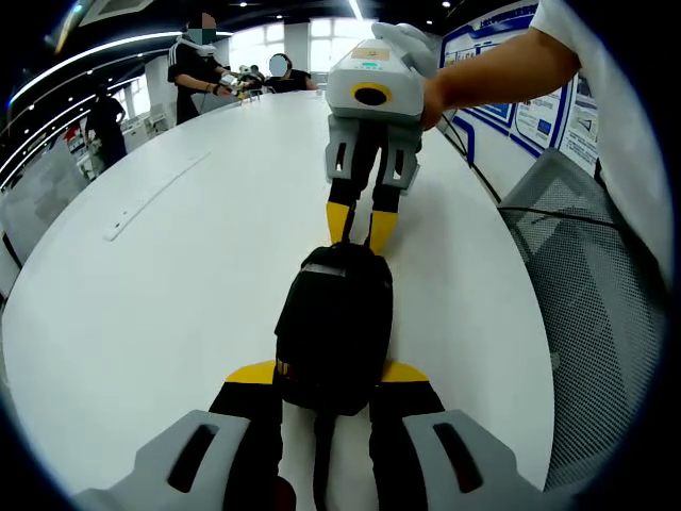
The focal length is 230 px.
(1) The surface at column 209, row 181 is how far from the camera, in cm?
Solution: 31.8
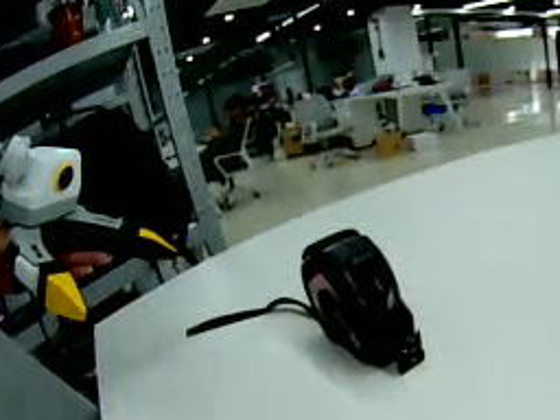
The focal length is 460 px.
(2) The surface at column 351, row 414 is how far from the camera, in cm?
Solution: 25.6
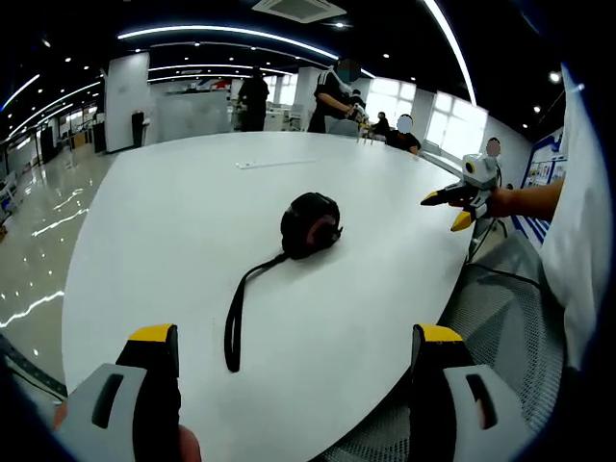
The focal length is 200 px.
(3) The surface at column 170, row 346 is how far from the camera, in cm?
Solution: 7.4
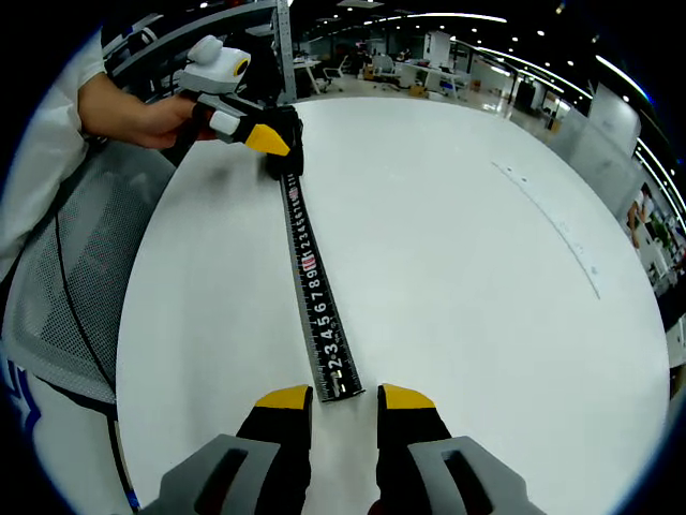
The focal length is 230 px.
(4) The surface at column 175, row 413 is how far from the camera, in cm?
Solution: 11.2
